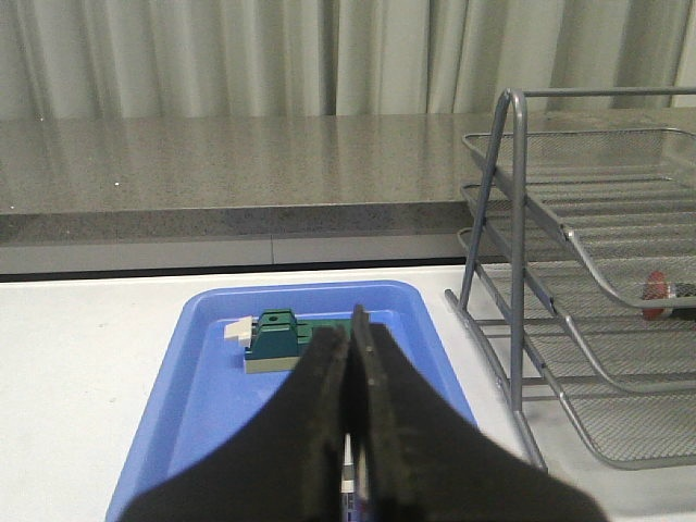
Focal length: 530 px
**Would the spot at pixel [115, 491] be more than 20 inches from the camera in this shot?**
Nope.

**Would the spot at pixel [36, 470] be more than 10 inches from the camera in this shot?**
Yep.

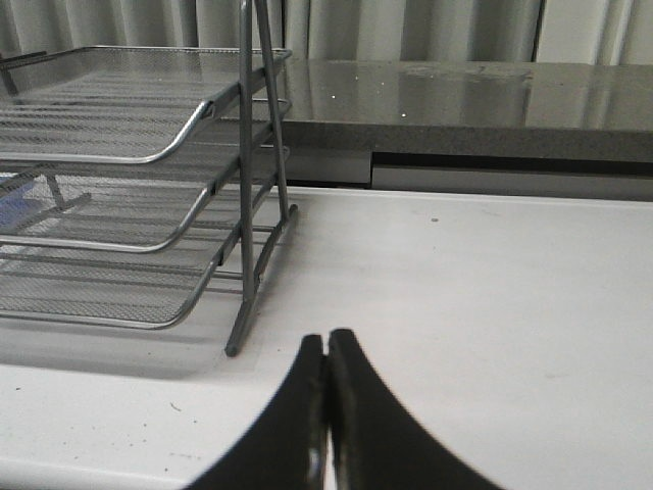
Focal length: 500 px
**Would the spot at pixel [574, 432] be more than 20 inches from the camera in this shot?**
Nope.

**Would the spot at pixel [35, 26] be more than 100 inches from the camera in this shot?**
Nope.

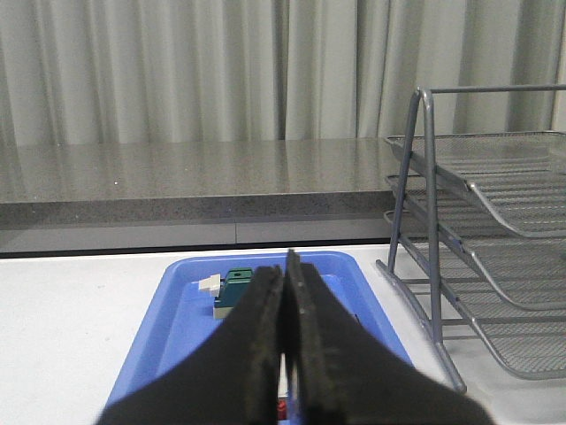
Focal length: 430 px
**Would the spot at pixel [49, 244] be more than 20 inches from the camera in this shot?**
Yep.

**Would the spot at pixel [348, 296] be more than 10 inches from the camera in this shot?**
Yep.

